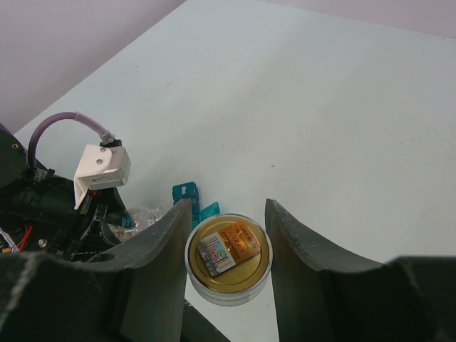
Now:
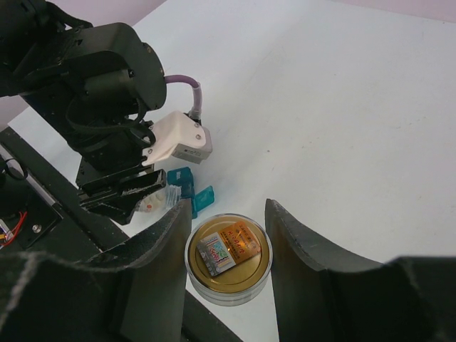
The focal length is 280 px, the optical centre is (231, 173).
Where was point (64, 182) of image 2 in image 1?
hidden
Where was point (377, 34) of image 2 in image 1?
[379, 49]
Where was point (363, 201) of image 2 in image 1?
[368, 217]
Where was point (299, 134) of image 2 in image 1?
[303, 149]
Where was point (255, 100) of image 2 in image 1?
[259, 114]
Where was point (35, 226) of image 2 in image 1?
[41, 241]
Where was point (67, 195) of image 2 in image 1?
hidden
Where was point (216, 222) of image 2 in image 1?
moved
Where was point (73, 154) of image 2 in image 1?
hidden
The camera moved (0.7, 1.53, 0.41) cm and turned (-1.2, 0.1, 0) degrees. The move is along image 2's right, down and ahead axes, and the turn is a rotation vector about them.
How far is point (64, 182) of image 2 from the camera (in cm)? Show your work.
In image 1: hidden, so can't triangulate
Estimated depth ≈ 52.5 cm
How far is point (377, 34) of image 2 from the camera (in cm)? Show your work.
In image 1: (379, 49)
Lens distortion: small
With the camera's turn undone = (379, 49) rotated by (1.2, -0.1, 0) degrees = (380, 42)
Disparity in y = 42 − 34 = 8 px, too small to triangulate
Estimated depth ≈ 57.6 cm
